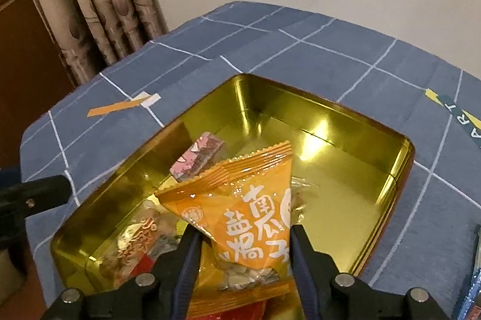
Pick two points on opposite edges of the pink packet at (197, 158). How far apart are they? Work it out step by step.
Actual size ≈ 4.8 cm
Endpoints: (176, 181), (218, 137)
Apparent size = √((218 − 176)² + (181 − 137)²) = 61 px
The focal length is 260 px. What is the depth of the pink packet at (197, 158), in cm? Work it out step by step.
Depth = focal length × actual size ÷ apparent size = 260 × 4.8 ÷ 61 = 20.5 cm
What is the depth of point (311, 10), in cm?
43.9
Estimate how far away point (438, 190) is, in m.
0.180
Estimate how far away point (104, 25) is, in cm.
76.0
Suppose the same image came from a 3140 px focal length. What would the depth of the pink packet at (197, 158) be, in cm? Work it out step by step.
Depth = focal length × actual size ÷ apparent size = 3140 × 4.8 ÷ 61 = 247.1 cm
